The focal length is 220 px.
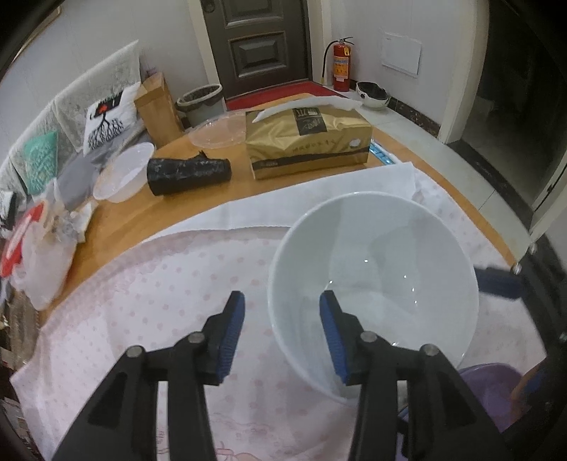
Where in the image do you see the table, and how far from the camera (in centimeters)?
[198, 198], 27.3 centimeters

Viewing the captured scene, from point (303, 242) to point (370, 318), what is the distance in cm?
7.2

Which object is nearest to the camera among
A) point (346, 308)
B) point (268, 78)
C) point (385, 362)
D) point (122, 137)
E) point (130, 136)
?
point (385, 362)

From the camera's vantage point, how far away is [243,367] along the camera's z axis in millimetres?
160

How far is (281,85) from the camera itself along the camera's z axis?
1606mm

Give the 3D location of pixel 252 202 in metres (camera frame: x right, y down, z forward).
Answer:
(-0.033, -0.041, 0.236)

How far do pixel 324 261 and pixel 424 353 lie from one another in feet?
0.282

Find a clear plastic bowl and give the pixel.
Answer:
(124, 172)

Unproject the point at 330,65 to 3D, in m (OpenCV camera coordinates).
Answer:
(0.403, -1.458, 1.353)

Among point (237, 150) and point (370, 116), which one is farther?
point (370, 116)

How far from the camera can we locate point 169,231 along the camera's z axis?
22.5 cm

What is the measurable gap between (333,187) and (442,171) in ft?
3.605

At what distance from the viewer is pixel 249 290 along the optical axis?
0.198 metres

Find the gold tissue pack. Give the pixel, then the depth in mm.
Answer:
(308, 141), 232 mm

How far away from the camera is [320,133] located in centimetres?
22.5

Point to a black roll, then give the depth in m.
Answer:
[189,175], 0.258 m

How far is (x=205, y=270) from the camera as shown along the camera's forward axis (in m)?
0.213

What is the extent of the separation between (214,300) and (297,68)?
211.2cm

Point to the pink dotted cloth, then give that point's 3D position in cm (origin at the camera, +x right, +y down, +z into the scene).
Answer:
[149,283], at (-15.2, 5.0, 21.1)

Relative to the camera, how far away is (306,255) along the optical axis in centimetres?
12.8

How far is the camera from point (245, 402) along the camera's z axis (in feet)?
0.468

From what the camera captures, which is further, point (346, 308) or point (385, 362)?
point (346, 308)
